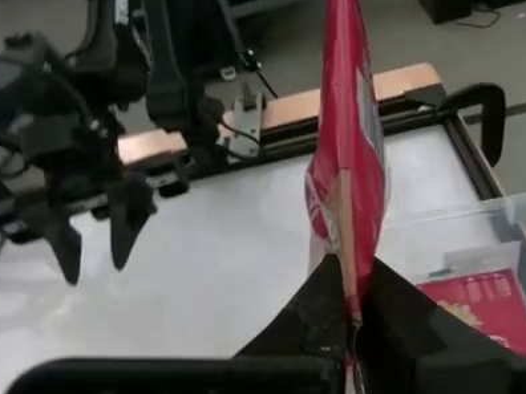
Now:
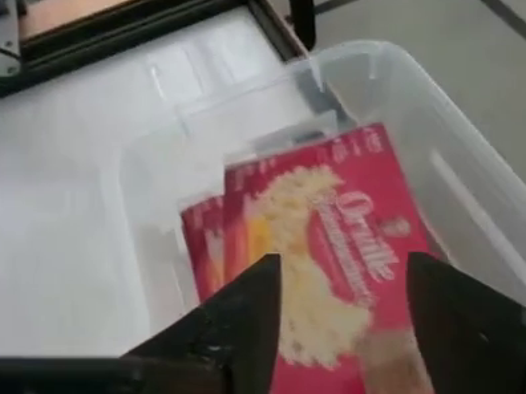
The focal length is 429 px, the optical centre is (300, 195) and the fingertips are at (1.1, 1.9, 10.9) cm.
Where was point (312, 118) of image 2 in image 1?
[497, 245]
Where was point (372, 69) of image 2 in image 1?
out of view
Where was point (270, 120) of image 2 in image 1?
[460, 239]
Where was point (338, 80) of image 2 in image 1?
out of view
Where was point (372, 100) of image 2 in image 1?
out of view
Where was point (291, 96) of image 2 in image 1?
[482, 224]
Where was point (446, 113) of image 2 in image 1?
out of view
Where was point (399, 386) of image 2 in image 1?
out of view
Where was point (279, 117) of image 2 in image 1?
[468, 238]
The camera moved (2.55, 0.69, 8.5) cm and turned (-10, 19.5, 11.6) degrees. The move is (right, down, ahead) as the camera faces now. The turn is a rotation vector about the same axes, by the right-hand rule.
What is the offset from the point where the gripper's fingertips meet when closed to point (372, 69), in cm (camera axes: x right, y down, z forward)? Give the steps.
Same point in image 1: out of view, so can't triangulate
Estimated depth ≈ 25.0 cm
Right of the camera = (x - centre x) · depth / focal length = (372 - 300) · 25.0 / 429 = 4.2 cm
Down from the camera = (y - centre y) · depth / focal length = (69 - 195) · 25.0 / 429 = -7.3 cm
Offset = (right, down, depth) - fingertips = (4.2, -7.3, 25.0) - (1.1, 1.9, 10.9) = (3.1, -9.2, 14.1) cm
Between the fingers? no
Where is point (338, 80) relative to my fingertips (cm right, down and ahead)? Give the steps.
Same point in image 1: out of view, so can't triangulate
Estimated depth ≈ 25.3 cm
Right of the camera = (x - centre x) · depth / focal length = (338 - 300) · 25.3 / 429 = 2.2 cm
Down from the camera = (y - centre y) · depth / focal length = (80 - 195) · 25.3 / 429 = -6.8 cm
Offset = (right, down, depth) - fingertips = (2.2, -6.8, 25.3) - (1.1, 1.9, 10.9) = (1.1, -8.7, 14.4) cm
Between the fingers? no
